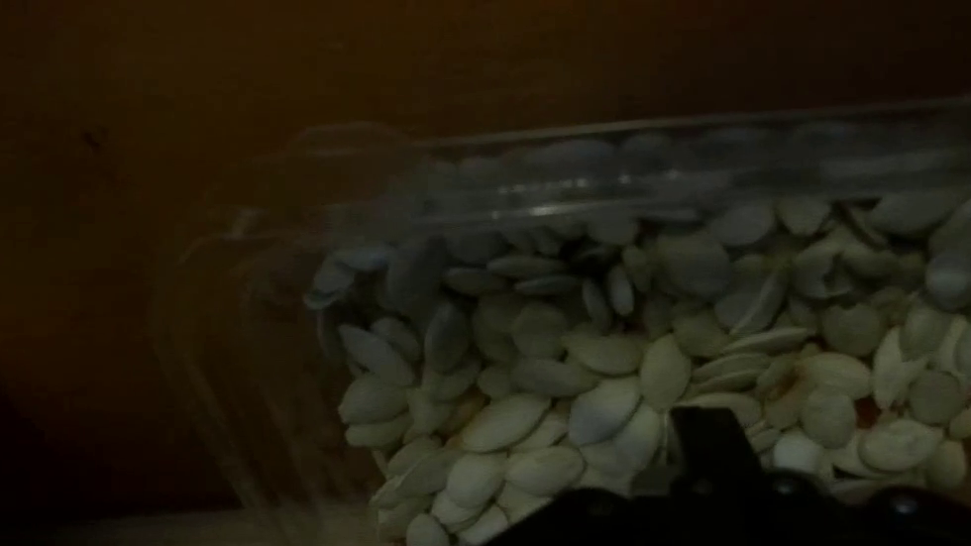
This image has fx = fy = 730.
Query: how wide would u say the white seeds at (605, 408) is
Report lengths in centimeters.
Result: 1.2 cm.
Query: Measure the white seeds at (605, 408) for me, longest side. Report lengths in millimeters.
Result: 20 mm.
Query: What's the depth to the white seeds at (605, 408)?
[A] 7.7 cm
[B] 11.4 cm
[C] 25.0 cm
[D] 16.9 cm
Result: D
